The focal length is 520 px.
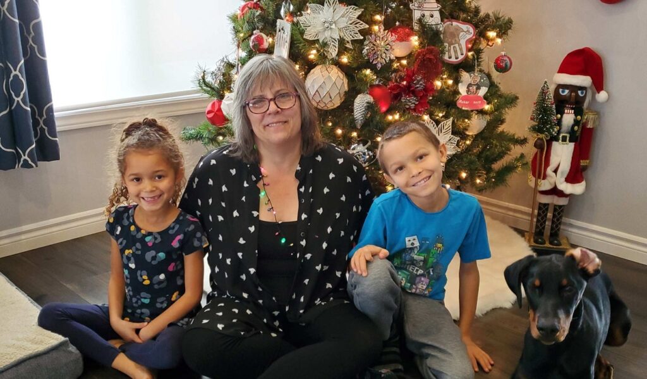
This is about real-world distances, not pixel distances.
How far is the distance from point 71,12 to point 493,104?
2.12 meters

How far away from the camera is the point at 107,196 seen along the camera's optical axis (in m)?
2.82

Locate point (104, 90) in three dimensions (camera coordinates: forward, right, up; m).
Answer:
(2.82, -1.18, 0.54)

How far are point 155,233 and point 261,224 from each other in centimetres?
33

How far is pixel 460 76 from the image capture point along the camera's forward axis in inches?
86.0

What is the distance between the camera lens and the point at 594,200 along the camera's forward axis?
2.55 meters

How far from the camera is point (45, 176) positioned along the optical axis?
258 cm

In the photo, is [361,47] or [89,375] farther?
[361,47]

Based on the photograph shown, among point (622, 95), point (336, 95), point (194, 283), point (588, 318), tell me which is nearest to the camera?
point (588, 318)

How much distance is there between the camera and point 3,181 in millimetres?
2438

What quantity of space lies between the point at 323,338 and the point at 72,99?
200 cm

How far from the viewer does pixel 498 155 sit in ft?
7.38

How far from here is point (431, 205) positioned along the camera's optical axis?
1.53 m

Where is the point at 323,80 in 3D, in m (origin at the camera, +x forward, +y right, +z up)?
(1.92, 0.00, 0.40)

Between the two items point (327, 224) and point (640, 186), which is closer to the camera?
point (327, 224)

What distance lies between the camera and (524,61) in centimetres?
269

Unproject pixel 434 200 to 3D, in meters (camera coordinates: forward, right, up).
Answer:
(1.52, 0.32, -0.03)

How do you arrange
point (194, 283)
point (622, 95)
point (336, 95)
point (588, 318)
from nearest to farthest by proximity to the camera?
1. point (588, 318)
2. point (194, 283)
3. point (336, 95)
4. point (622, 95)

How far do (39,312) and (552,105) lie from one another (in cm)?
220

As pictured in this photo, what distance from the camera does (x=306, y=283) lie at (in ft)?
4.95

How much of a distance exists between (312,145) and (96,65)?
1.78m

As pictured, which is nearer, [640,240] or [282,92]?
[282,92]

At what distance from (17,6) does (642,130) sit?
2776mm
